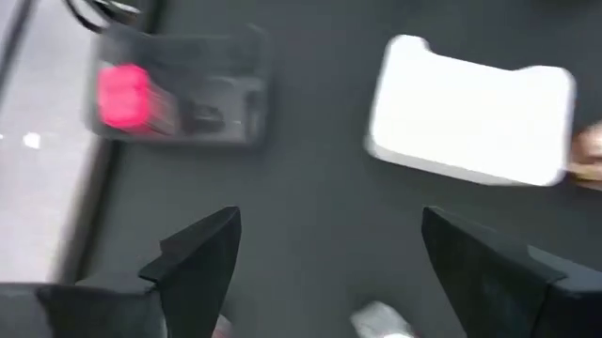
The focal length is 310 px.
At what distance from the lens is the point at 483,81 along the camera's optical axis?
35.8cm

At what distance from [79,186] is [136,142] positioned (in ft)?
0.288

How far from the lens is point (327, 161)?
0.411m

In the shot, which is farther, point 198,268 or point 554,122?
point 554,122

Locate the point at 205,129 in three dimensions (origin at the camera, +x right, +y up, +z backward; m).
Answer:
(-0.134, 0.059, -0.417)

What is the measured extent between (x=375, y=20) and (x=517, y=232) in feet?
1.157

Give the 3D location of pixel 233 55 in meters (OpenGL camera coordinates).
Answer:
(-0.100, 0.166, -0.433)

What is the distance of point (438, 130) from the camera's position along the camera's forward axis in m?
0.337

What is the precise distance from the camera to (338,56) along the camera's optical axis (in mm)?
434

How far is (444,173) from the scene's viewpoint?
1.268 ft

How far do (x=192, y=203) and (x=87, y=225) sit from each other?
0.136 metres

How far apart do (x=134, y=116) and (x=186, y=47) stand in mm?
161

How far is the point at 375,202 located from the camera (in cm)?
40.2

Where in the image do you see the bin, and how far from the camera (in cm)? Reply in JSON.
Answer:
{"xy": [179, 89], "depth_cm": 42.5}

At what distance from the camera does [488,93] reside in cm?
35.3

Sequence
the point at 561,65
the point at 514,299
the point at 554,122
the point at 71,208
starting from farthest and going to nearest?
the point at 561,65 > the point at 71,208 > the point at 554,122 > the point at 514,299

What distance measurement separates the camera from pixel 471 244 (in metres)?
0.079

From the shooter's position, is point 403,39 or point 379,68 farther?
point 379,68
